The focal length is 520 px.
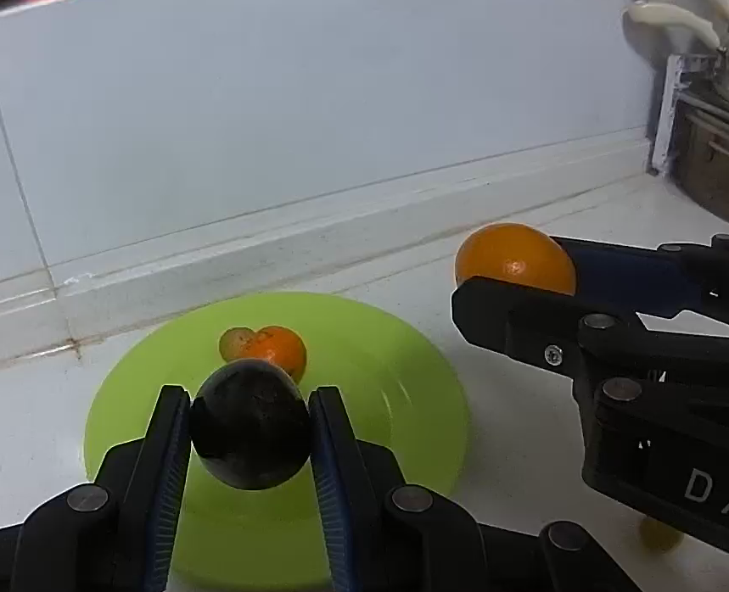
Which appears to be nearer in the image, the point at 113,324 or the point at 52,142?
the point at 52,142

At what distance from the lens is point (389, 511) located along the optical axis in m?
0.08

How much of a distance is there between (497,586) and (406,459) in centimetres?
20.8

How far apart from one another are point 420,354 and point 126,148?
0.773 ft

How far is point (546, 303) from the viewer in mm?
116

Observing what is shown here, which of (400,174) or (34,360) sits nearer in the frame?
(34,360)

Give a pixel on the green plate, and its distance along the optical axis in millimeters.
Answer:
(390, 406), 307 millimeters

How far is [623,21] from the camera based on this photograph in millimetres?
495

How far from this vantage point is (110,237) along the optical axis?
0.34 m

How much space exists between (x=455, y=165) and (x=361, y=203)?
4.09 inches

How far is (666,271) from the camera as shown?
129 mm

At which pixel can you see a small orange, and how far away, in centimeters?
(280,345), 29.9 centimeters

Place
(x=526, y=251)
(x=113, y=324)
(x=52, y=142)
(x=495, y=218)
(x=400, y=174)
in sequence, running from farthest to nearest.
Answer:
(x=495, y=218) > (x=400, y=174) > (x=113, y=324) > (x=52, y=142) > (x=526, y=251)

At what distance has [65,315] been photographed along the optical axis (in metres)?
0.33

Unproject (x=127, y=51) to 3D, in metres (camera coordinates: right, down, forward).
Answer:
(-0.142, -0.154, 0.275)

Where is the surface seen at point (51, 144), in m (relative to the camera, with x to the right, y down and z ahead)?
(-0.197, -0.098, 0.280)

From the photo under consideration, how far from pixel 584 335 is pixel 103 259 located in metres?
0.34

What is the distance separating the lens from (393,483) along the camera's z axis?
90 millimetres

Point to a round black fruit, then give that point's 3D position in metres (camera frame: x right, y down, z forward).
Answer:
[251,435], at (-0.023, 0.029, 0.105)

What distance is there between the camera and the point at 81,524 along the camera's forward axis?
65 mm
